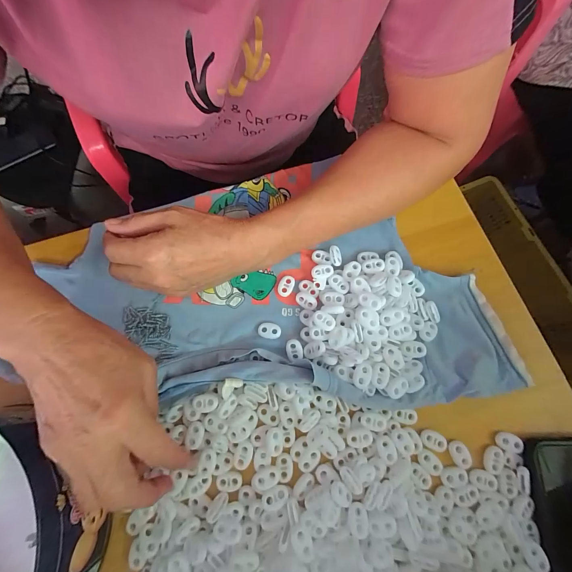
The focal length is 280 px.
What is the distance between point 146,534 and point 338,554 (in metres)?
0.158

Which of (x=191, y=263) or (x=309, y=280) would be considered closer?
(x=191, y=263)

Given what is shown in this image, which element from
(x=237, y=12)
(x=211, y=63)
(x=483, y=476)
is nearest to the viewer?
(x=237, y=12)

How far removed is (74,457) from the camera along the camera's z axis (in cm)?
18.5

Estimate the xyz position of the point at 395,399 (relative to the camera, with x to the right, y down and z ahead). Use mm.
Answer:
(97, 101, 250)

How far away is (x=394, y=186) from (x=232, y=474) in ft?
0.984

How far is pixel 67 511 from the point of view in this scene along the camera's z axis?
0.663 feet

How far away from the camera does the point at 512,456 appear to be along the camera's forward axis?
246mm

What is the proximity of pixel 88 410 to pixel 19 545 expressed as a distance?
244mm

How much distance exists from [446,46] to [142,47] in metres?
0.211

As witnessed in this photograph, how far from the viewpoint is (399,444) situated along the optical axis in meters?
0.244

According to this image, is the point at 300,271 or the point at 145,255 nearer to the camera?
the point at 145,255

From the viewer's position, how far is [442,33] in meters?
0.194

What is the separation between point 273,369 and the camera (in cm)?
25.3

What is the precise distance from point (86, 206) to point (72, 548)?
0.639 m

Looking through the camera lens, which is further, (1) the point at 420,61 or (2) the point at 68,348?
(1) the point at 420,61

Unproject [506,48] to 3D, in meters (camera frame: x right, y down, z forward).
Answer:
(0.157, -0.169, 0.200)

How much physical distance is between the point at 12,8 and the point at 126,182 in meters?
0.322

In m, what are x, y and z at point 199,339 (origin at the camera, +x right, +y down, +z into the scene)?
(-0.087, 0.054, 0.280)

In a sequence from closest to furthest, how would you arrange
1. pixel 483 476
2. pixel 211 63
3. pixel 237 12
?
pixel 237 12 → pixel 211 63 → pixel 483 476

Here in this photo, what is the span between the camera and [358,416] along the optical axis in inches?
10.12

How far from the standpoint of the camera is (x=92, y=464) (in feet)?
0.608

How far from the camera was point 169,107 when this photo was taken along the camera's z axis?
0.232 m
